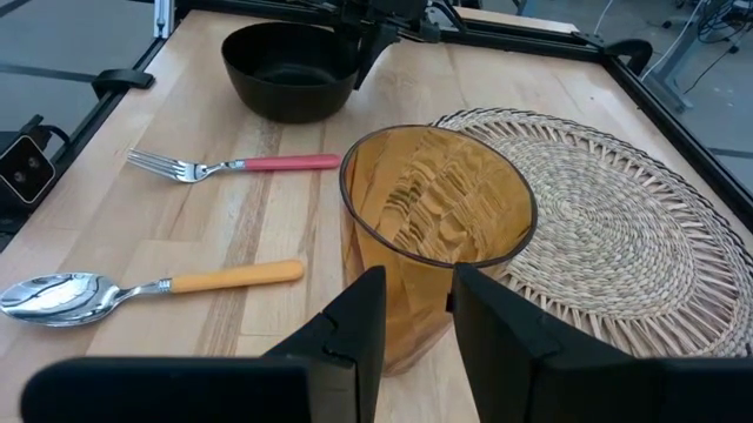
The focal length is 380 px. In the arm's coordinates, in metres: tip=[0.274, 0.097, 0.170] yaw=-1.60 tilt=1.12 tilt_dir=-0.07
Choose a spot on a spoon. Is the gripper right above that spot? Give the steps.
Spoon: at (61, 300)
Where the gripper would land: below the picture
Offset right in the picture ≈ -0.204 m
Offset up in the picture ≈ 0.066 m
Picture right, in the arm's axes = (cos(yaw), sin(yaw)) = (cos(-1.60), sin(-1.60)) = (-0.029, -1.000)
Picture up, in the arm's axes = (-sin(yaw), cos(yaw)) = (1.000, -0.029)
Move = offset right * picture right + offset up * picture up = -0.204 * (-0.029, -1.000) + 0.066 * (1.000, -0.029) = (0.072, 0.202) m
Goal = tip + move = (0.274, 0.097) + (0.072, 0.202) = (0.346, 0.299) m
Distance to move = sqrt(0.072^2 + 0.202^2) = 0.214 m
Lined up (within 0.02 m)? 0.214 >= 0.02, so no
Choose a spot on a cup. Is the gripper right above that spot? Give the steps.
Cup: at (440, 201)
Where the gripper would land: below the picture
Offset right in the picture ≈ 0.032 m
Offset up in the picture ≈ 0.099 m
Picture right, in the arm's axes = (cos(yaw), sin(yaw)) = (cos(-1.60), sin(-1.60)) = (-0.029, -1.000)
Picture up, in the arm's axes = (-sin(yaw), cos(yaw)) = (1.000, -0.029)
Move = offset right * picture right + offset up * picture up = 0.032 * (-0.029, -1.000) + 0.099 * (1.000, -0.029) = (0.098, -0.035) m
Goal = tip + move = (0.274, 0.097) + (0.098, -0.035) = (0.372, 0.062) m
Distance to move = sqrt(0.098^2 + (-0.035)^2) = 0.104 m
Lined up (within 0.02 m)? 0.104 >= 0.02, so no
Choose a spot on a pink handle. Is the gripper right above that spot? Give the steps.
Pink handle: at (320, 160)
Where the gripper would land: below the picture
Offset right in the picture ≈ -0.056 m
Offset up in the picture ≈ 0.250 m
Picture right, in the arm's axes = (cos(yaw), sin(yaw)) = (cos(-1.60), sin(-1.60)) = (-0.029, -1.000)
Picture up, in the arm's axes = (-sin(yaw), cos(yaw)) = (1.000, -0.029)
Move = offset right * picture right + offset up * picture up = -0.056 * (-0.029, -1.000) + 0.250 * (1.000, -0.029) = (0.252, 0.049) m
Goal = tip + move = (0.274, 0.097) + (0.252, 0.049) = (0.526, 0.146) m
Distance to move = sqrt(0.252^2 + 0.049^2) = 0.257 m
Lined up (within 0.02 m)? 0.257 >= 0.02, so no
